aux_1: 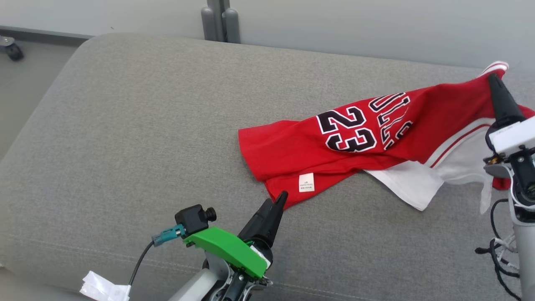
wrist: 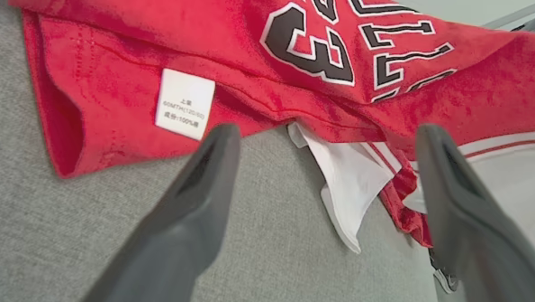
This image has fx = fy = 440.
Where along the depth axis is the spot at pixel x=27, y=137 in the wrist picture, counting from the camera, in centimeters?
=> 15.9
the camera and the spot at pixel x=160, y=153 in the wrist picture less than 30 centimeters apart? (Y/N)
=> Y
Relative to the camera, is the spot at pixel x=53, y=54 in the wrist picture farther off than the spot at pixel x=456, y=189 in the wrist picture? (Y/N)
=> Y
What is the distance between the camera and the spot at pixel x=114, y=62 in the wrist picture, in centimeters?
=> 18.5
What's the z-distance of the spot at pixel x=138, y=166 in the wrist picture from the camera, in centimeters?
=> 19.4
